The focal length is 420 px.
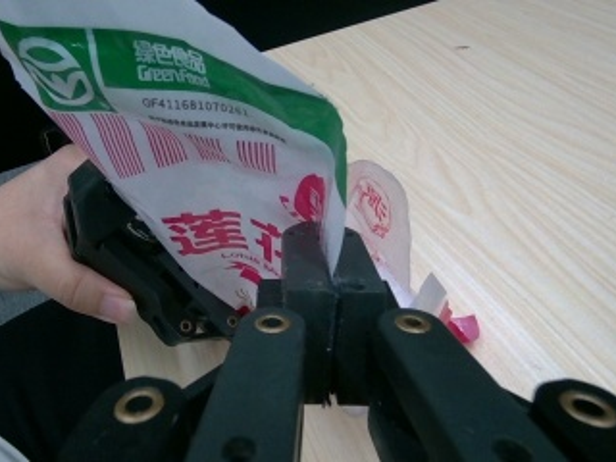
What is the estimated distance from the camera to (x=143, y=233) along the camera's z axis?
17.3 cm

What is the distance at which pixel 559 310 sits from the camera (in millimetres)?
240

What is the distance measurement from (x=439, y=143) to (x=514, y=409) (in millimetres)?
311

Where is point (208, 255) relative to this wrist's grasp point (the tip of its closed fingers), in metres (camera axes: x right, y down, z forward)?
(-0.037, 0.002, 0.037)

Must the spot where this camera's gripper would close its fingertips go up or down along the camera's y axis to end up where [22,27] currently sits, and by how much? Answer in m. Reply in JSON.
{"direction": "up", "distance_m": 0.058}

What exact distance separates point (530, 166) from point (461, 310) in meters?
0.141

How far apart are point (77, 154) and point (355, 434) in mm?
195

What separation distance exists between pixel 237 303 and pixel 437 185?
19.7cm

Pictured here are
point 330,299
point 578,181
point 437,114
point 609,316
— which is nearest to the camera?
point 330,299

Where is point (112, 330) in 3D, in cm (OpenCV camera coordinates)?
(-16.1, 8.2, 33.5)

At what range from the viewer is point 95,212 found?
0.548 ft

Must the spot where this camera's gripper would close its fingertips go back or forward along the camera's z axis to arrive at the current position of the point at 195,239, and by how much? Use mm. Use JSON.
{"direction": "forward", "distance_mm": 29}

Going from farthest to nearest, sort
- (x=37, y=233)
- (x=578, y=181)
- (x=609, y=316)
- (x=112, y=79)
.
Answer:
1. (x=578, y=181)
2. (x=609, y=316)
3. (x=37, y=233)
4. (x=112, y=79)

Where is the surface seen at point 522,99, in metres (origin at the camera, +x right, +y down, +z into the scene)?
(0.186, -0.115, 0.374)

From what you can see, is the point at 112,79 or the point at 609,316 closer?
the point at 112,79

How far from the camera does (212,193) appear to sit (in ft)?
0.394

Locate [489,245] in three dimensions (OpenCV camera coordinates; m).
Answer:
(0.115, 0.009, 0.273)

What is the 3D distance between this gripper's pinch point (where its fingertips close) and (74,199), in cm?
11.4

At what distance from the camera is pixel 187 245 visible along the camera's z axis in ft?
0.481

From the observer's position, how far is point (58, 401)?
29.7 centimetres

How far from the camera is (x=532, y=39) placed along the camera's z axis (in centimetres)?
44.1

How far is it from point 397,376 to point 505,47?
46.4 cm

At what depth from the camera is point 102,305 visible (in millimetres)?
178

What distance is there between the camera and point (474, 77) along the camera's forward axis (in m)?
0.401

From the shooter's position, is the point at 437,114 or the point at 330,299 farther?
the point at 437,114

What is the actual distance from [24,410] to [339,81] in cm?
38.7

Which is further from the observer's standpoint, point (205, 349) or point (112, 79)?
point (205, 349)
